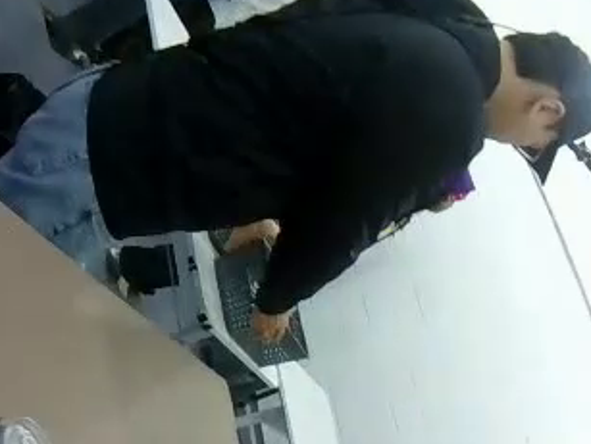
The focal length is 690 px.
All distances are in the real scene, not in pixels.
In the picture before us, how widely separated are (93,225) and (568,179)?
4.667 meters

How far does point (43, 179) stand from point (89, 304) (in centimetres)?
25.4

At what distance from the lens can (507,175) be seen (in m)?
5.712

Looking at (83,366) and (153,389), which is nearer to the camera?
(83,366)

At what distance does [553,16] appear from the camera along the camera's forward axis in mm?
5023

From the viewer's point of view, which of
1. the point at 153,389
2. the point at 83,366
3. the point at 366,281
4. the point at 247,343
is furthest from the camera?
the point at 366,281

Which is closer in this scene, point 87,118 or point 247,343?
point 87,118

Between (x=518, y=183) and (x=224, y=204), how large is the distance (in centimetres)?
502.1

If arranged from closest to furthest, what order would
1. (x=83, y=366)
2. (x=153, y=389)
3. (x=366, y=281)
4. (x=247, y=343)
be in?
1. (x=83, y=366)
2. (x=153, y=389)
3. (x=247, y=343)
4. (x=366, y=281)

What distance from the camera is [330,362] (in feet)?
17.459

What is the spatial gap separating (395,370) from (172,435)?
430.9 centimetres

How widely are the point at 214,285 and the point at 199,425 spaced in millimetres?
485

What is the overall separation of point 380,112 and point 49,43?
11.498 ft

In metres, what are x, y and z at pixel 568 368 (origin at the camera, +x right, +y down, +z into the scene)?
(2.030, 1.007, 4.782)

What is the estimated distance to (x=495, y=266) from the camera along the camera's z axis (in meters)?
5.355

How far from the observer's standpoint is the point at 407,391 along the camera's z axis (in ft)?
16.482

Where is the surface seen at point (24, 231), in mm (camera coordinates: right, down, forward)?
(-309, 6, 755)

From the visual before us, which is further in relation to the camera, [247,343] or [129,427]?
[247,343]

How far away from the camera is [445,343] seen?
202.17 inches

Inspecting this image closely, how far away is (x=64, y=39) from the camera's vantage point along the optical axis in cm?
424.6

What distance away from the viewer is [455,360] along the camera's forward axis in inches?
198.69

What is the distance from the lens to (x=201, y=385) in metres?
1.214

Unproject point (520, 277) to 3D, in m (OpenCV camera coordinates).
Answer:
(1.764, 0.396, 5.245)
